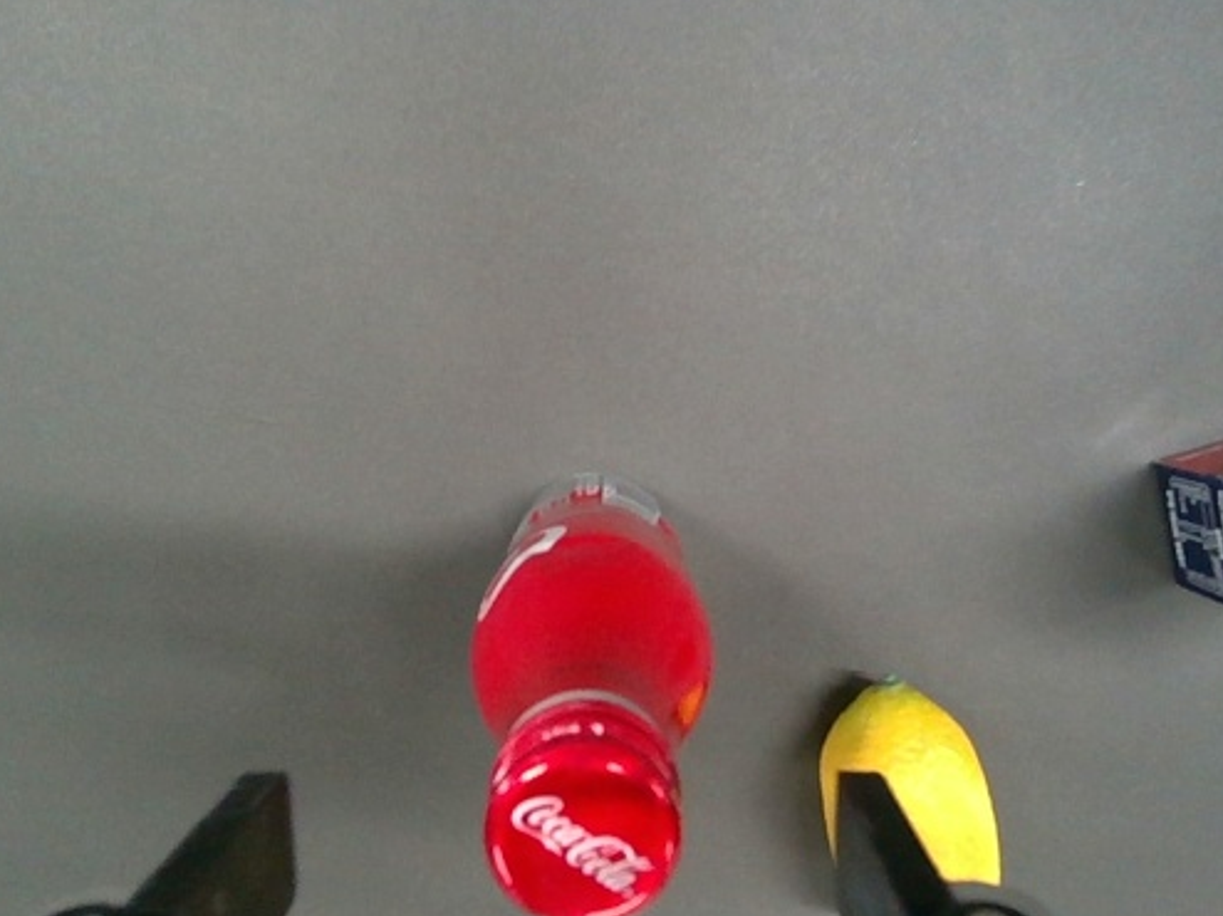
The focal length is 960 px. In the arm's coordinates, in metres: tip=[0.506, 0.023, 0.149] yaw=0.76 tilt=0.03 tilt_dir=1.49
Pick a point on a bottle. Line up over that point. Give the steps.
Bottle: pixel (587, 637)
Where the gripper would land: (553, 791)
Error right in the image ≈ 0.006 m
Error up in the image ≈ 0.018 m
Image right, in the arm's axes = (cos(yaw), sin(yaw)) = (cos(0.76), sin(0.76)) = (0.725, 0.689)
Image up, in the arm's axes = (-sin(yaw), cos(yaw)) = (-0.689, 0.725)
Move = error right · image right + error up · image up = 0.006 · (0.725, 0.689) + 0.018 · (-0.689, 0.725) = (-0.008, 0.017) m
Goal = tip + move = (0.506, 0.023) + (-0.008, 0.017) = (0.498, 0.040) m
Length of the move = √((-0.008)² + 0.017²) = 0.019 m
Lined up to begin with (within 0.02 m)? 0.019 < 0.02, so yes
